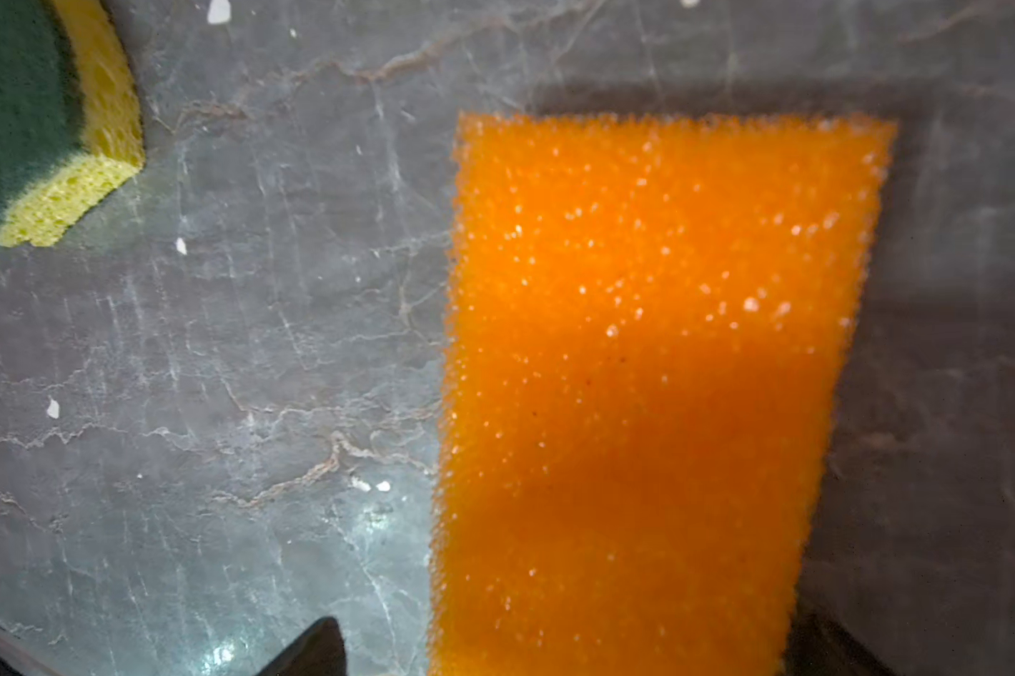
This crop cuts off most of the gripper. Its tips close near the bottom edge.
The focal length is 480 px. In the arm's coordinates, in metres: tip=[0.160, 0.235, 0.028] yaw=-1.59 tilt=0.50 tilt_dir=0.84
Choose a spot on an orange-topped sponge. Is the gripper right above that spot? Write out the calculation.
Orange-topped sponge: at (661, 249)
Going straight down, the gripper lands at: (567, 651)
Offset right in the picture ≈ 0.016 m
Offset up in the picture ≈ 0.072 m
Picture right, in the arm's axes = (cos(yaw), sin(yaw)) = (cos(-1.59), sin(-1.59)) = (-0.019, -1.000)
Picture up, in the arm's axes = (-sin(yaw), cos(yaw)) = (1.000, -0.019)
Move = offset right × picture right + offset up × picture up = 0.016 × (-0.019, -1.000) + 0.072 × (1.000, -0.019) = (0.072, -0.017) m
New position = tip + move = (0.160, 0.235) + (0.072, -0.017) = (0.232, 0.218) m
Length of the move = √(0.072² + (-0.017)²) = 0.074 m
Lined up (within 0.02 m)? 0.074 ≥ 0.02, so no
